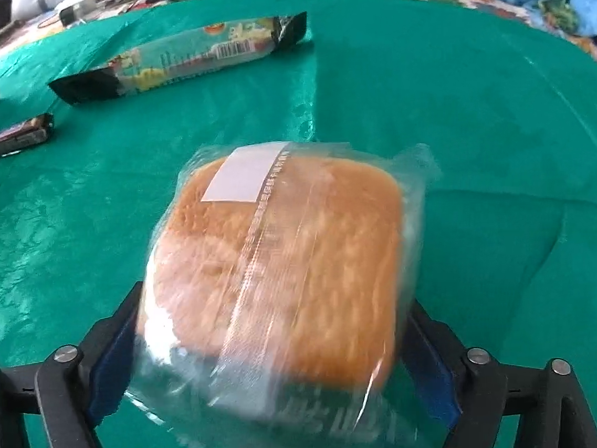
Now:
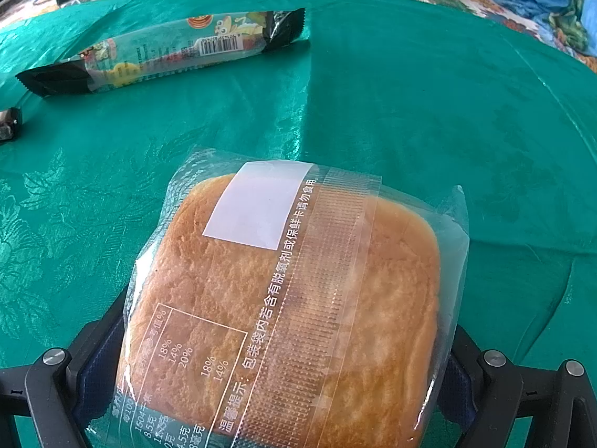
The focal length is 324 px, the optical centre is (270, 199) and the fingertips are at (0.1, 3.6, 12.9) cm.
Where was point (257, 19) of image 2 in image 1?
[265, 24]
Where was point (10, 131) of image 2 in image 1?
[45, 134]
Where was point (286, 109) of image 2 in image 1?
[299, 98]
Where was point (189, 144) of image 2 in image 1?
[217, 131]
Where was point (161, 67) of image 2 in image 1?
[184, 71]
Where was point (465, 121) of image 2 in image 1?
[456, 98]
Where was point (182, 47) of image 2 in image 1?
[201, 52]
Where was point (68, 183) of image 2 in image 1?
[109, 171]
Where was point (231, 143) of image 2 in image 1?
[255, 127]
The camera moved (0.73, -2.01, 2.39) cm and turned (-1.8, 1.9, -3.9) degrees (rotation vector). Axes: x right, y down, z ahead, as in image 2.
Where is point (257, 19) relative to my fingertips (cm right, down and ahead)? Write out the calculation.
Match in image 1: (265, 24)
Lens distortion: too large to triangulate
Depth ~ 19.8 cm
Right of the camera ~ -0.9 cm
Down from the camera ~ -12.4 cm
From the fingertips = (right, down, depth) - fingertips = (-0.9, -12.4, 19.8) - (0.1, 3.6, 12.9) = (-1.0, -16.0, 6.9) cm
Between the fingers? no
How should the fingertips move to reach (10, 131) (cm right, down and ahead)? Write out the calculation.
Match in image 1: (45, 134)
Lens distortion: large, but it has little effect on this depth
Corrected for the turn = (45, 134) rotated by (1.8, -1.9, 3.9) degrees = (32, 106)
Shift in y = 106 - 131 = -25 px
Pixels from centre = 106 - 199 = -93 px
Depth = (focal length * move down - pixels from centre * move ahead) / shift = (324 * (-2.01) - (-93) * 2.39) / (-25) = (-651.24 - (-222.27)) / (-25) = -428.97 / (-25) = 17.2 cm
Right of the camera ~ -18.5 cm
Down from the camera ~ -4.9 cm
From the fingertips = (right, down, depth) - fingertips = (-18.5, -4.9, 17.2) - (0.1, 3.6, 12.9) = (-18.6, -8.5, 4.3) cm
Between the fingers? no
